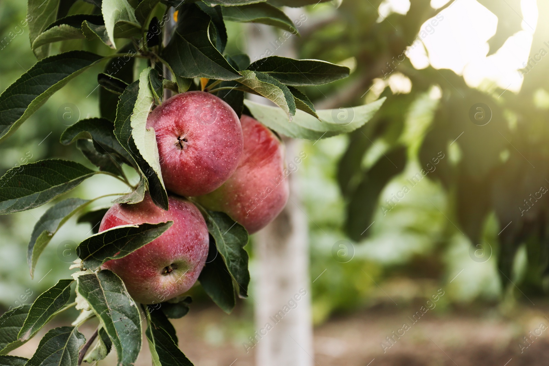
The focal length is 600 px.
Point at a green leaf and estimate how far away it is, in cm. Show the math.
Location: (313, 124)
Opposite edges: (257, 119), (373, 116)
Size in the image = sqrt((373 - 257)**2 + (119 - 116)**2) = 116 px
Actual size ~ 8.5 cm
Distance from the camera = focal length * actual size / size in the image = 600 * 8.5 / 116 = 44.0 cm
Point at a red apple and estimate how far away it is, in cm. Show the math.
Location: (254, 180)
Opposite edges: (242, 225), (267, 128)
Size in the image = sqrt((267 - 242)**2 + (225 - 128)**2) = 100 px
Actual size ~ 7.0 cm
Distance from the camera = focal length * actual size / size in the image = 600 * 7.0 / 100 = 42.0 cm
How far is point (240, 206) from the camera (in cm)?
41.3
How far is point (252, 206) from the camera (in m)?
0.418
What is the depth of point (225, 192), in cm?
41.1
